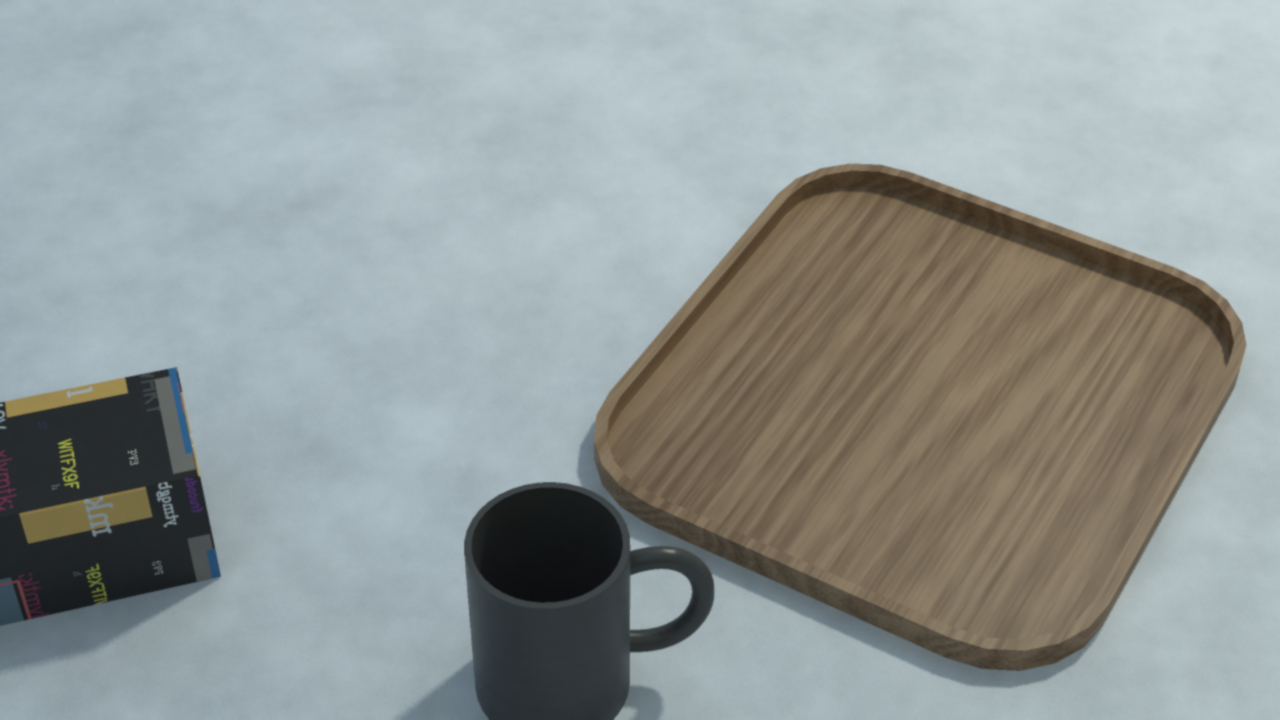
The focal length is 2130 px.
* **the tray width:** 0.263 meters
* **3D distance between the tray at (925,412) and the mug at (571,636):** 0.268 meters
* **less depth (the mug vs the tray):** the mug
